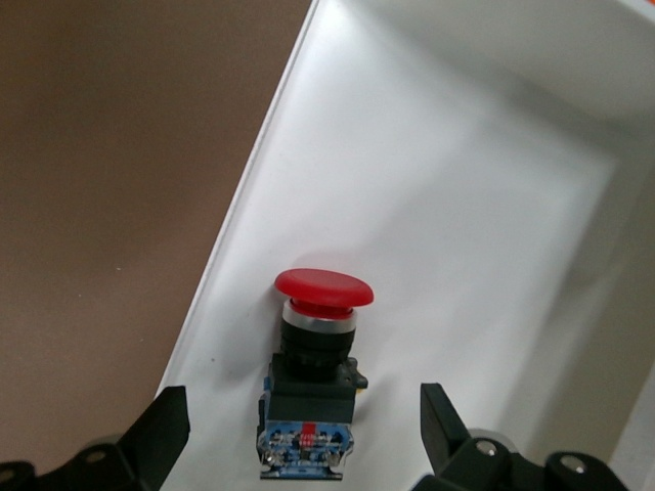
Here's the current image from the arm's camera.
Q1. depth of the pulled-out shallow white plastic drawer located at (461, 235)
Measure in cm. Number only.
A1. 18.3

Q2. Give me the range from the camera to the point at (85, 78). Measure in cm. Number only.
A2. 28.3

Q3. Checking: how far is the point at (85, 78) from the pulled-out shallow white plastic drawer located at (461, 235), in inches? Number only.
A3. 11.1

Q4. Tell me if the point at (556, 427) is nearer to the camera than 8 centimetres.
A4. No.

